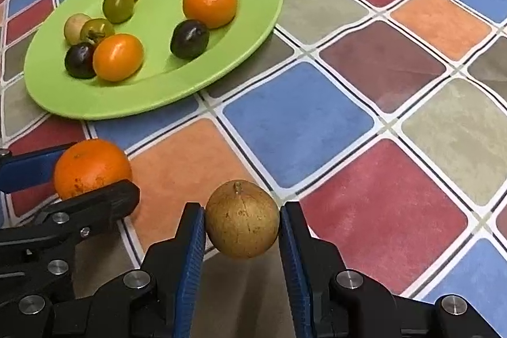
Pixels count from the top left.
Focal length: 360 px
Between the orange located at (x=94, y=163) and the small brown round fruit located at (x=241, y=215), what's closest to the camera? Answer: The small brown round fruit is closer to the camera.
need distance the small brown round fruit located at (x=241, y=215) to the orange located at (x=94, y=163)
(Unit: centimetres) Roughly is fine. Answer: Around 8 cm, point to point.
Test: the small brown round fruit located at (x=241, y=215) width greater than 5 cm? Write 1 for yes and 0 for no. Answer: 0
